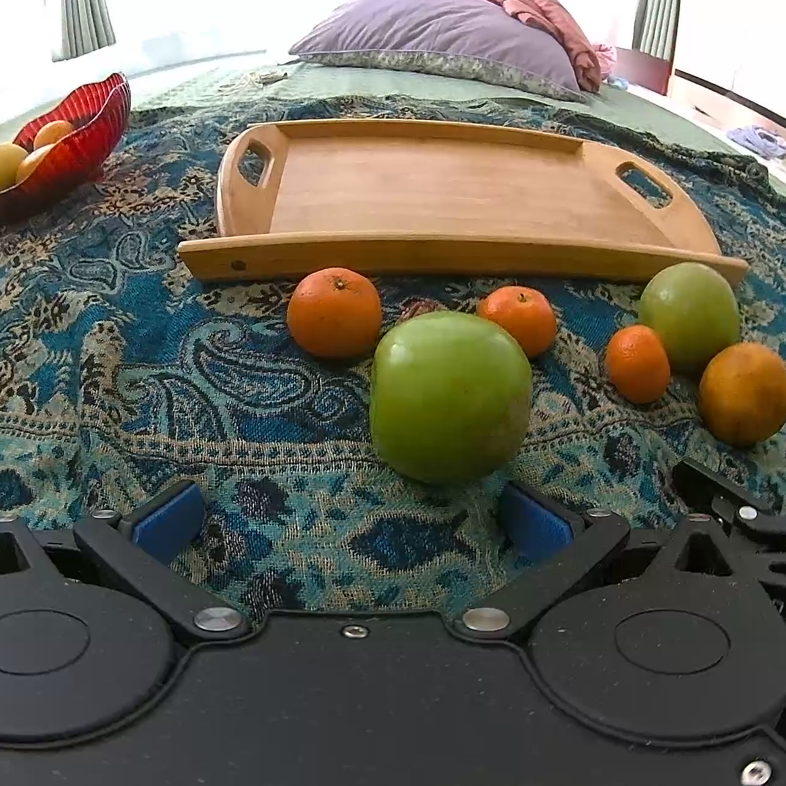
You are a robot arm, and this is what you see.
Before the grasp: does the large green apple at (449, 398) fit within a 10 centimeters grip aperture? yep
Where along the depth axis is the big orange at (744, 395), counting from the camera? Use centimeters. 13.9 centimeters
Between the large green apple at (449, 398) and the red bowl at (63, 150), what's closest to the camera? the large green apple
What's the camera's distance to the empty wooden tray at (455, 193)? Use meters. 0.307 meters
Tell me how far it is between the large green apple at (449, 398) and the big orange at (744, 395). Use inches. 5.5 inches
